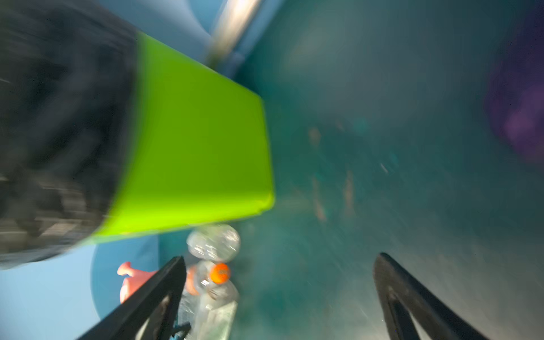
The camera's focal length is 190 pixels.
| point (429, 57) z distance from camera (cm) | 19.6 |
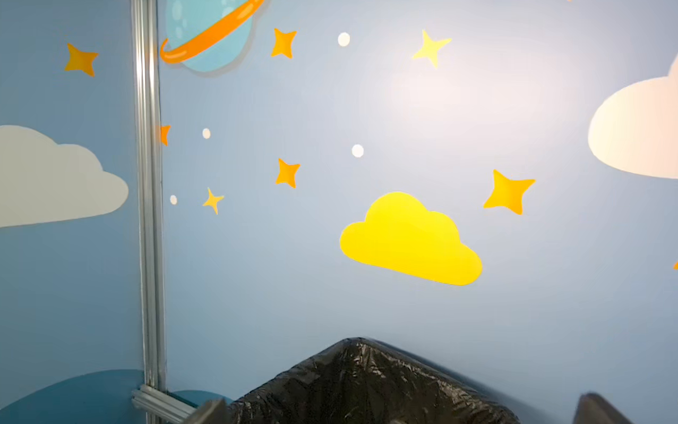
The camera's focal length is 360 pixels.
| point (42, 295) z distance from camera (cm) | 74.3 |
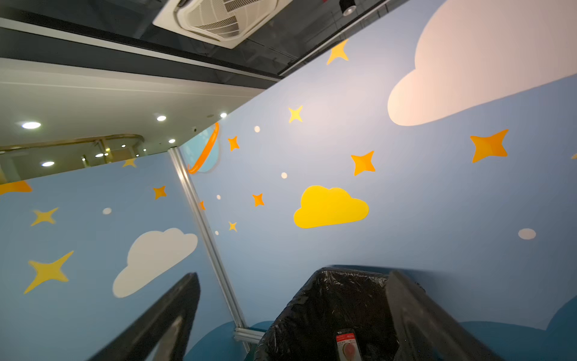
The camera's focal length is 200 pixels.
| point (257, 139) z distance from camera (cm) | 68.3 |
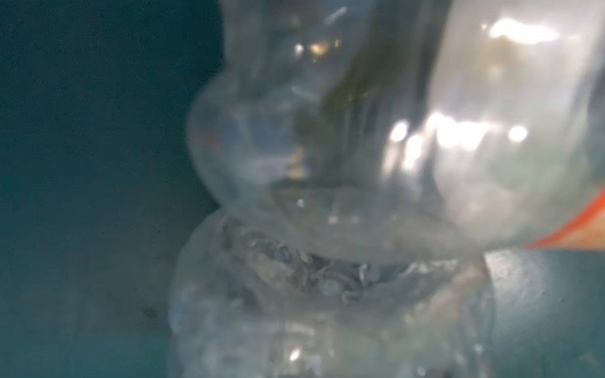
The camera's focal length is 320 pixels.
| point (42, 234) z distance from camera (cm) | 9.9 |
